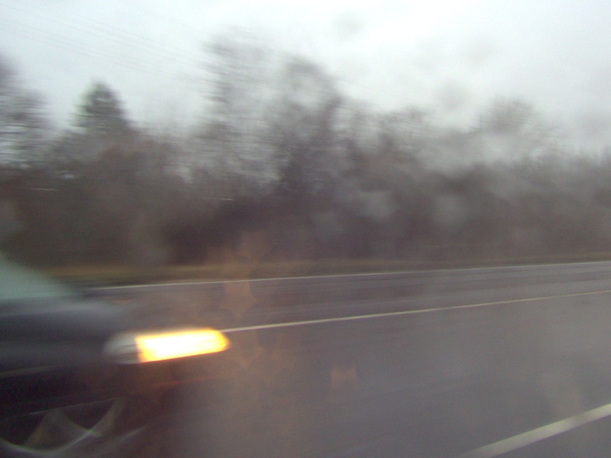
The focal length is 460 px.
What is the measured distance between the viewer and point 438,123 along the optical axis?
24.9 meters

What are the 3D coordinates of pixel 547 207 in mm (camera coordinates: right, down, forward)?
(14017, -1190, 26096)

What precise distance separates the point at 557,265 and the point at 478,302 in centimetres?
894

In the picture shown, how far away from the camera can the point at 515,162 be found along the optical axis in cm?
3266

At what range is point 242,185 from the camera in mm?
20680

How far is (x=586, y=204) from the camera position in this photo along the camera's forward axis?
29.6 m

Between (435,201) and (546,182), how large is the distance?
13.0 m

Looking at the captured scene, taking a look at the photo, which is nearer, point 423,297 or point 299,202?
point 423,297

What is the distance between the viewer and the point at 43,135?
51.8ft

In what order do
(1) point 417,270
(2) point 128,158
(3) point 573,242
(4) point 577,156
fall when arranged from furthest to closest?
(4) point 577,156 → (3) point 573,242 → (2) point 128,158 → (1) point 417,270

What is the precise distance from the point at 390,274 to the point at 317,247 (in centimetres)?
592

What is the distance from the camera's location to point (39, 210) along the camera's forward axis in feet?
46.0

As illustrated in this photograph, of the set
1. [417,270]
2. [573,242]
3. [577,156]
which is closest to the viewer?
[417,270]

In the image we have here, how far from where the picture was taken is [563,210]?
30.6 m

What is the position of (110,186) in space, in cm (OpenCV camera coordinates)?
(-658, -138, 1573)

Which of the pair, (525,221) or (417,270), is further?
(525,221)

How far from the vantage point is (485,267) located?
44.5 ft

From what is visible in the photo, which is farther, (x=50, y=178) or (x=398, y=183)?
(x=398, y=183)

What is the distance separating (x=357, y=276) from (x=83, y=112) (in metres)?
31.4

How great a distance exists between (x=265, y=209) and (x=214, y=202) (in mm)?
3246

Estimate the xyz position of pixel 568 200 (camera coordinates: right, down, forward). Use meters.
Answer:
(17.76, -1.86, 30.45)

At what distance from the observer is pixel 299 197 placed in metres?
21.5

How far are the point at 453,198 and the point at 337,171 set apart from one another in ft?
29.5
